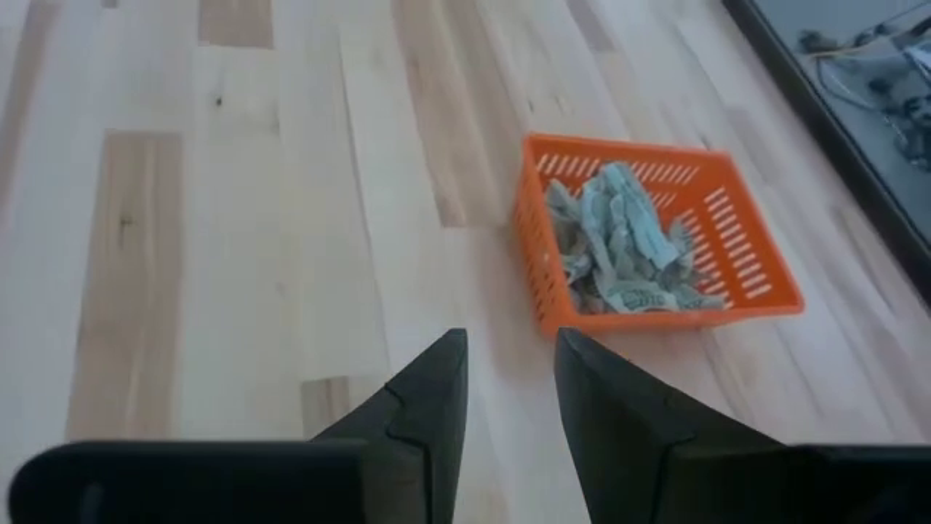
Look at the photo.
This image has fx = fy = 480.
- Find the left/right offset of the orange tray @ (757, 277) relative to the tips of the gripper.
- Right: 6.5in
- Ignoring left-right and up-down, how far ahead of the fingers along the approach axis is the packets @ (618, 240)?
- About 5.8in
- which way to nudge the arm for the packets @ (618, 240), left or right
- Right
- How far in front of the end effector tip, along its axis, is the orange tray @ (757, 277)?
- About 6.6in
